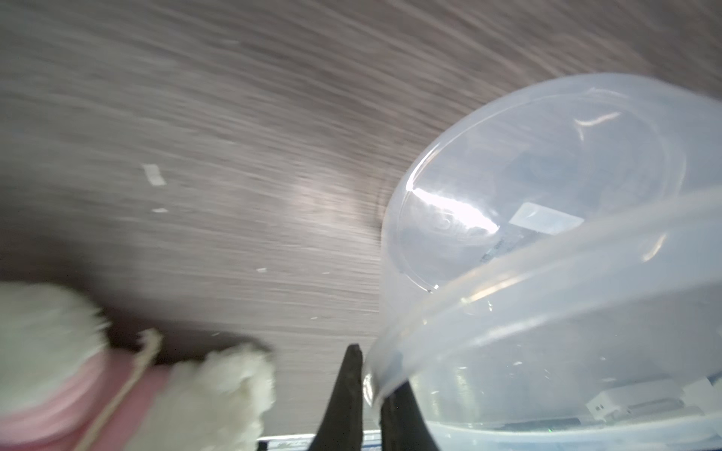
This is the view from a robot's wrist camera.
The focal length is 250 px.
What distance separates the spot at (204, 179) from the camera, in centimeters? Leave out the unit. 10.6
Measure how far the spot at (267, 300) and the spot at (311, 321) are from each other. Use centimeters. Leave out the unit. 3.8
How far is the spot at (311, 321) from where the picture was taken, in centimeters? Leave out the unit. 18.0
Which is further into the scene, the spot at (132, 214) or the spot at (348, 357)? spot at (132, 214)
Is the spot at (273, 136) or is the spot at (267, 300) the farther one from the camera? spot at (267, 300)
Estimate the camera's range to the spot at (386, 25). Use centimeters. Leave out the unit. 8.6
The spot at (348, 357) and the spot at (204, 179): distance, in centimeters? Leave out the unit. 8.9
